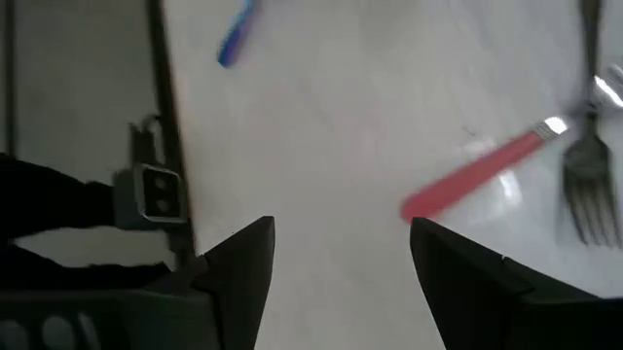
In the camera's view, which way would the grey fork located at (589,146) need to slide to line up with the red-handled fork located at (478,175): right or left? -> left
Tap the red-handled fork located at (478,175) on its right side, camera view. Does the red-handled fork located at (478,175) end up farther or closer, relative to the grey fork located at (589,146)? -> farther
